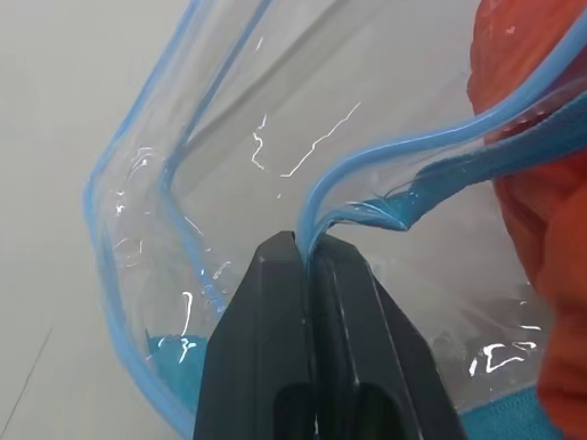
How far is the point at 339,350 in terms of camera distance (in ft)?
0.21

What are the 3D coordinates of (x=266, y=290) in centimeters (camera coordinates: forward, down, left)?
(6.8, 1.1, 0.4)

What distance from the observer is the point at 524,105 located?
3.16 inches

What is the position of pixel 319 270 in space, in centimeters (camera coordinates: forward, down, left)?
(7.9, 0.9, -0.4)

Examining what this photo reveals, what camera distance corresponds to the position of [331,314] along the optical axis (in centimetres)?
7.0

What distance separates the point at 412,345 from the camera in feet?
0.22

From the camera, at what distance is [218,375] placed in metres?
0.06

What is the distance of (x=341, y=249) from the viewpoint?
0.08 m

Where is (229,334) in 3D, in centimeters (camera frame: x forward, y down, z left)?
(6.4, 1.7, 0.9)

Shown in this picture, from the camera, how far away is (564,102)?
0.250ft

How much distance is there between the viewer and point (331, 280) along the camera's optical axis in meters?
0.07

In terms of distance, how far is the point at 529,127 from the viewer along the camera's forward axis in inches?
3.20
